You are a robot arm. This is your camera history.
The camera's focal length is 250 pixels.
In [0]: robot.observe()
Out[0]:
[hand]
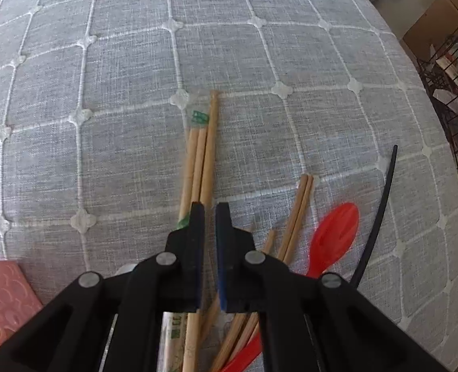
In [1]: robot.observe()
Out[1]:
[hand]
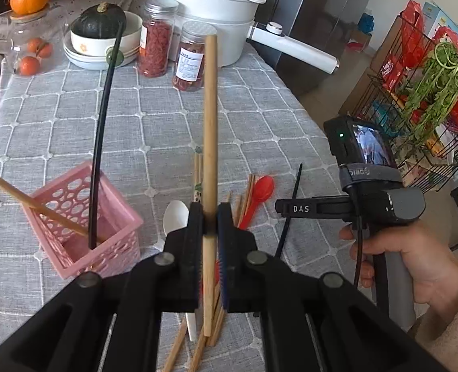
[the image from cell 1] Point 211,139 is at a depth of 0.13m.
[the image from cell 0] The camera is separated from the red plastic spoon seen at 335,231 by 0.15m.
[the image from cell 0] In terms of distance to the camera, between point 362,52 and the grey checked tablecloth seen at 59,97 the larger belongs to point 362,52.
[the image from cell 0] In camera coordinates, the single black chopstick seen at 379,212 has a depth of 0.16m.
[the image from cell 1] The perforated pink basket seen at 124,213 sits 0.18m from the camera.
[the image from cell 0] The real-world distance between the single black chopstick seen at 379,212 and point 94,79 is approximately 0.23m.
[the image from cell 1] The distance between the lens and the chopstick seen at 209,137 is 0.13m.
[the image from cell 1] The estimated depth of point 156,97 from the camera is 0.39m.
